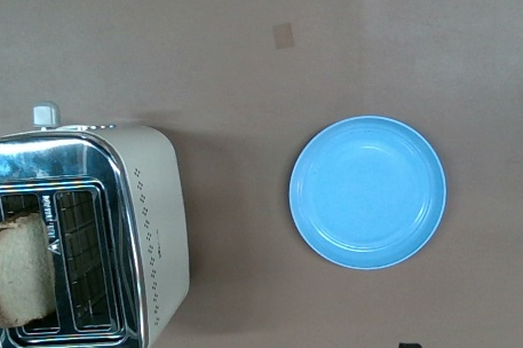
The toaster never gets reached by a sideways scan starting at the image centre if the scan goes which way, right or left?
right
If the robot turns its camera a little to the right, does the toaster move toward the middle of the view?
no
